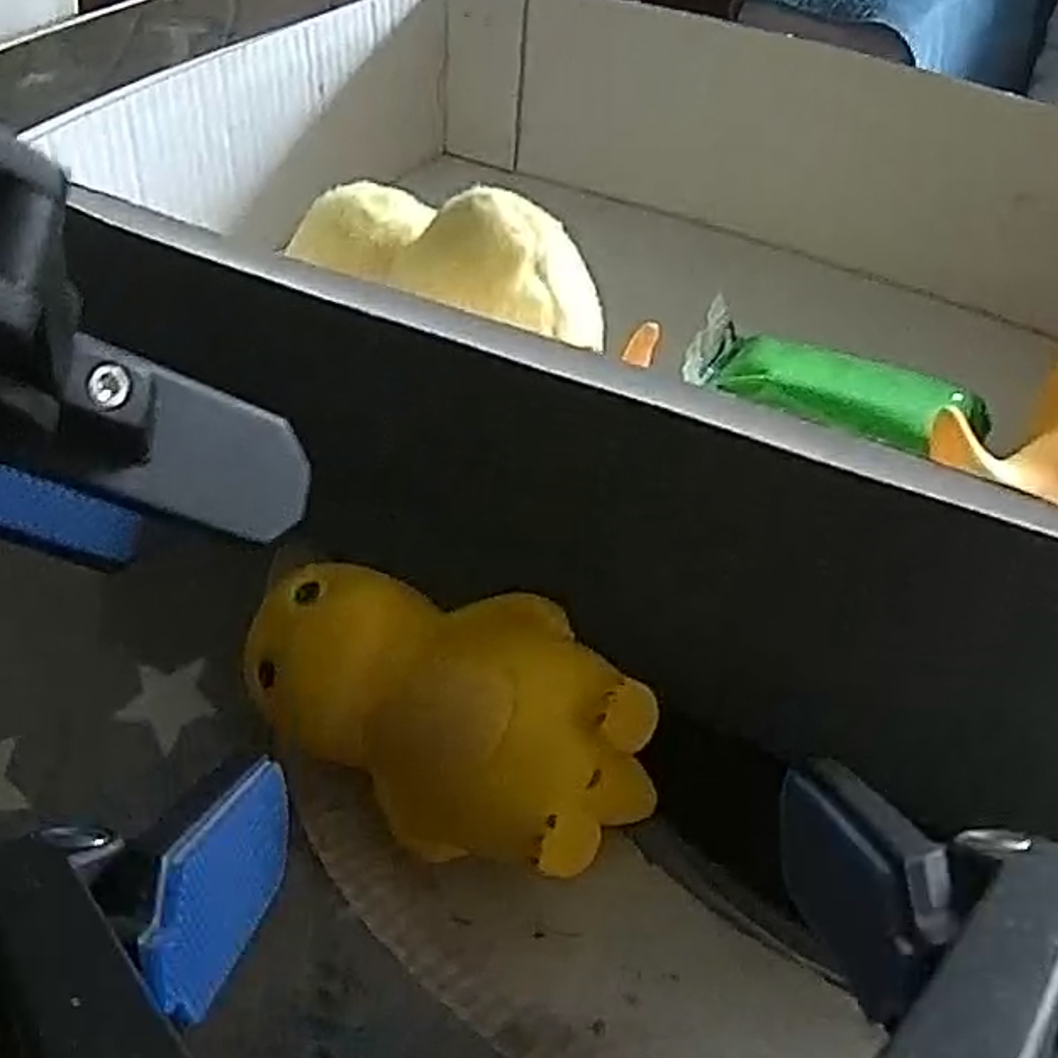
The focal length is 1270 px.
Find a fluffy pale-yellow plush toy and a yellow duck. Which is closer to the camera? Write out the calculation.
Fluffy pale-yellow plush toy: at (490, 251), depth ≈ 24.4 cm
Yellow duck: at (490, 735), depth ≈ 18.7 cm
Compare the depths: 18.7 < 24.4
Closer to the camera: yellow duck
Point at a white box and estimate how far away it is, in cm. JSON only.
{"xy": [1026, 665], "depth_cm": 18.3}
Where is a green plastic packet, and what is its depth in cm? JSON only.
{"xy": [875, 390], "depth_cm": 26.4}
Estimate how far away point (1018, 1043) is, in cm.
6.4
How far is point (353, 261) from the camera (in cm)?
26.7
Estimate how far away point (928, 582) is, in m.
0.185
